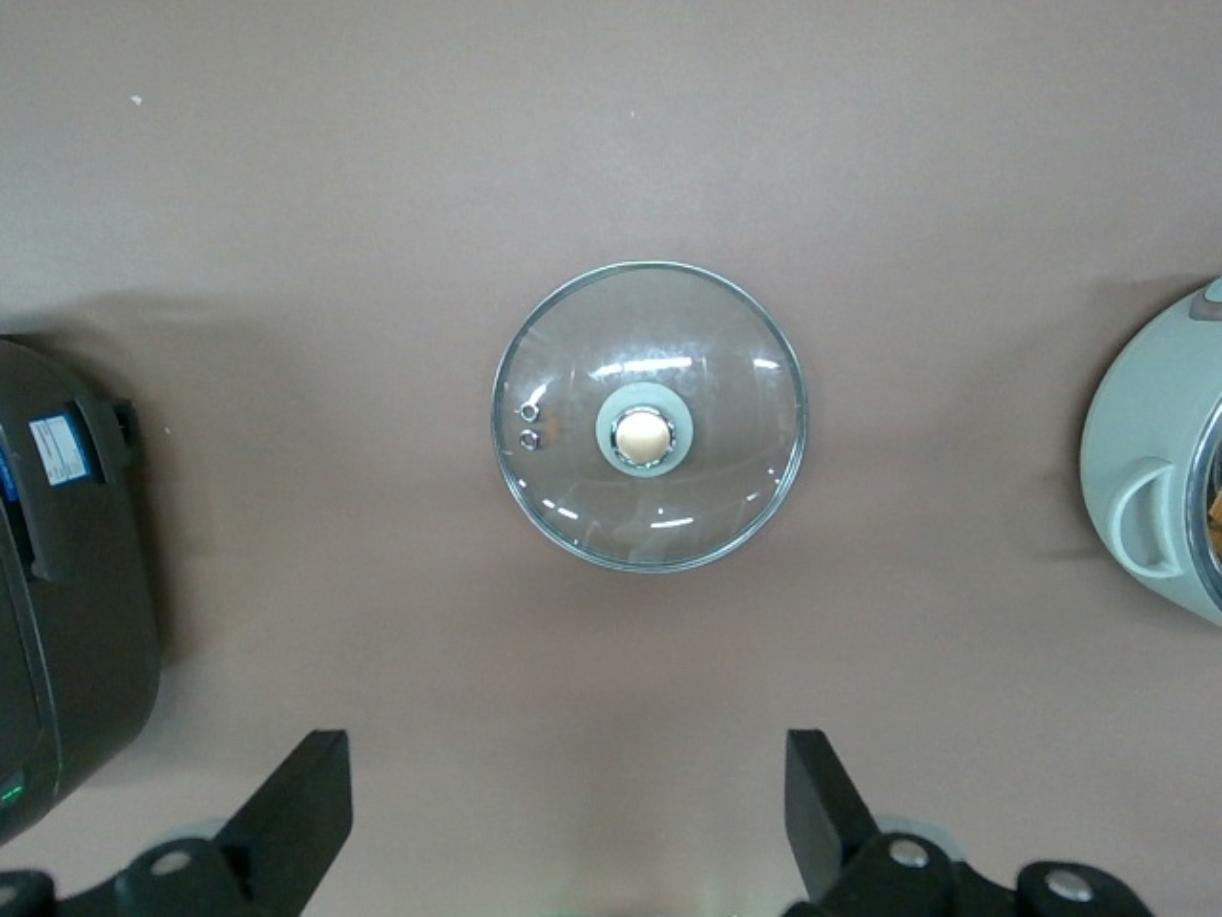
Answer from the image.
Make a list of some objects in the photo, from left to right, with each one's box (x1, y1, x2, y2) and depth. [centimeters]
1. clear glass lid: [493, 262, 806, 571], 53.0 cm
2. light blue pot: [1081, 279, 1222, 625], 46.9 cm

